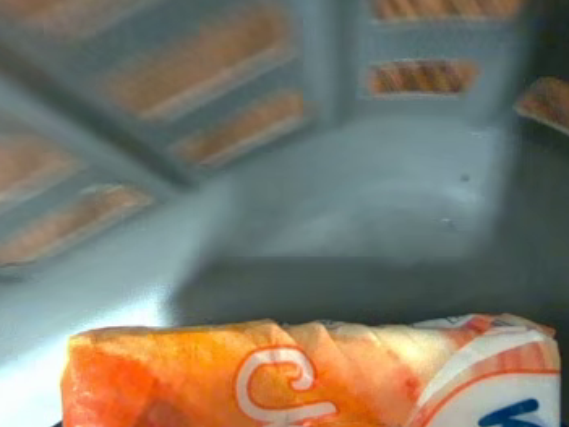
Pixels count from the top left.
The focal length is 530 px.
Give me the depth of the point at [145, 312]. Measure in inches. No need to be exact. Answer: 4 in
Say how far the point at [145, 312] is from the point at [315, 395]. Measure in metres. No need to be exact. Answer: 0.05 m
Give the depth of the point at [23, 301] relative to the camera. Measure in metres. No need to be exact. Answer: 0.11 m
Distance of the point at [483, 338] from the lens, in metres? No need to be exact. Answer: 0.07 m
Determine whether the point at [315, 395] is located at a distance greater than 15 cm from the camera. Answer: nope
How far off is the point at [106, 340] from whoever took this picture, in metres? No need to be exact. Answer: 0.07 m
